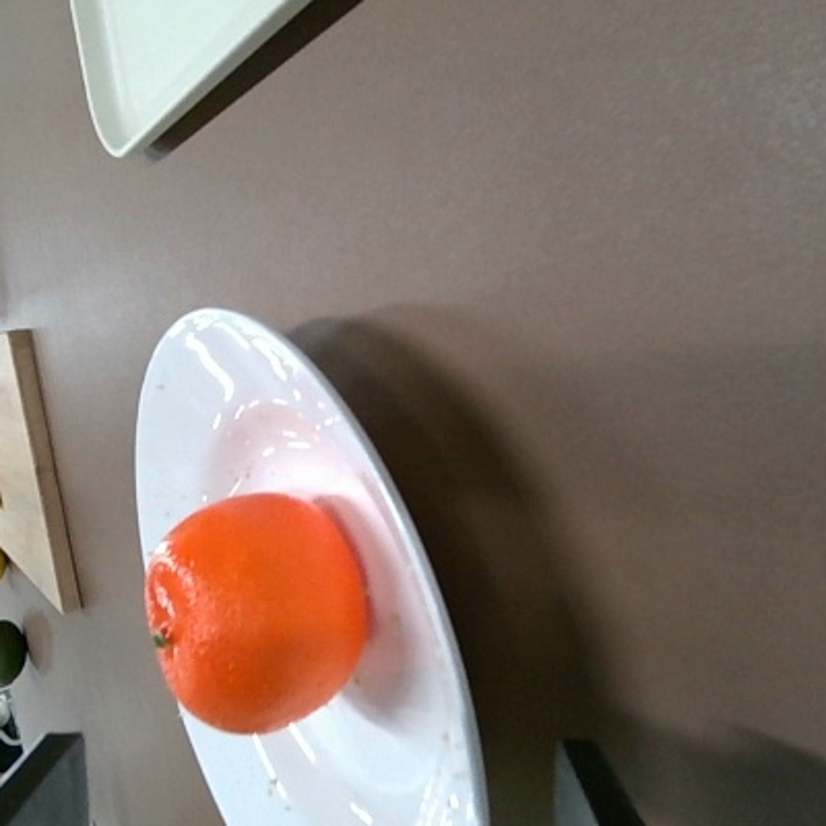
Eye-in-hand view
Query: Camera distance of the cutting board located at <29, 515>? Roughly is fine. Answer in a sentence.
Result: In camera coordinates, the cutting board located at <29, 515> has a depth of 72 cm.
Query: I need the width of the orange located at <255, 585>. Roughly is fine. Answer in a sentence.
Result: The orange located at <255, 585> is roughly 7 cm across.
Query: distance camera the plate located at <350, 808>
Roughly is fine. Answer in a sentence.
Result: Looking through the camera, the plate located at <350, 808> is about 28 cm away.
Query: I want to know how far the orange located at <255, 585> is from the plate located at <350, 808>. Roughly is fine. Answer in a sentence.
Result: The segment joining the orange located at <255, 585> and the plate located at <350, 808> has a length of 10 cm.
